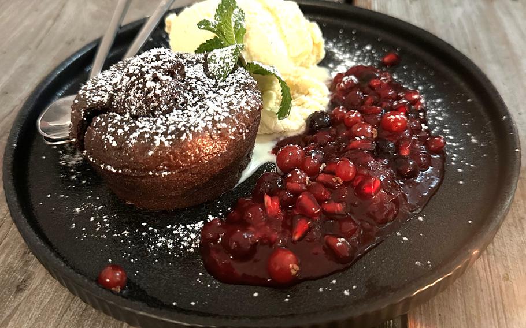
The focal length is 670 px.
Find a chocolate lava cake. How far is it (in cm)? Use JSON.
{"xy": [167, 127], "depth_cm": 24.7}
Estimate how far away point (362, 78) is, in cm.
31.6
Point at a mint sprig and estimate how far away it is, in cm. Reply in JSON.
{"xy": [282, 82], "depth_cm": 28.1}
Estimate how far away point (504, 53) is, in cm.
35.4
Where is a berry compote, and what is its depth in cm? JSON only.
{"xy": [331, 187], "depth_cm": 25.5}
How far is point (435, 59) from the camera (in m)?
0.319
